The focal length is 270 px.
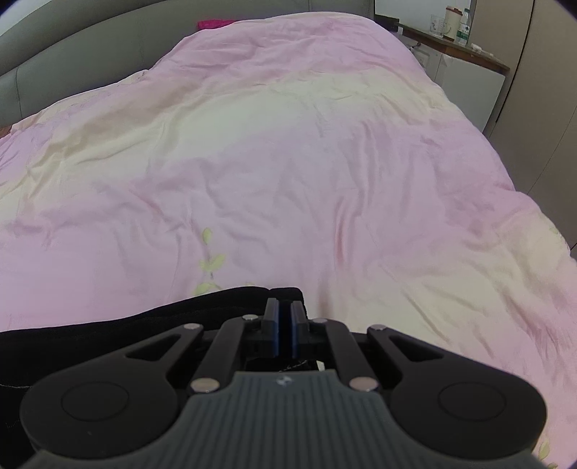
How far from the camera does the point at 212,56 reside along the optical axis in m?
0.502

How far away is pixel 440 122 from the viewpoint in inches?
17.93

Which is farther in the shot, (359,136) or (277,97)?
(277,97)

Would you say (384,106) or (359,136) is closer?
(359,136)

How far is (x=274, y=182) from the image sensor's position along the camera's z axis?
347 mm

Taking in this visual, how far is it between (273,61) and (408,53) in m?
0.421

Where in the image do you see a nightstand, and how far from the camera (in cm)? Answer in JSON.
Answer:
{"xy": [465, 61], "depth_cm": 81.8}

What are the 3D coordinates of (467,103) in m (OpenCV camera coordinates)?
(0.921, -0.708, 1.016)

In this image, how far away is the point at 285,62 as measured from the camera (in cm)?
55.1

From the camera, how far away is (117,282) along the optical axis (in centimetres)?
27.5

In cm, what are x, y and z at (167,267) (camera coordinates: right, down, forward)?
(-13.6, 3.0, 28.7)

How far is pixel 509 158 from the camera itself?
3.639 ft

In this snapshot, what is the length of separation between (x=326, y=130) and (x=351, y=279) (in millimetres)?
246

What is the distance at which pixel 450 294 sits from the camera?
27.4 centimetres

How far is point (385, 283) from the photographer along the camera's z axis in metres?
0.286

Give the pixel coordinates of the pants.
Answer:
(108,336)

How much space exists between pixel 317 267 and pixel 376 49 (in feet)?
2.233

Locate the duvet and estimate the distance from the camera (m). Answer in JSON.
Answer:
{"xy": [288, 144], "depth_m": 0.387}

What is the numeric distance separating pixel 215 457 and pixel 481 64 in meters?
1.556

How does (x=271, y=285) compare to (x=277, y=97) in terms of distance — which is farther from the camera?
(x=277, y=97)
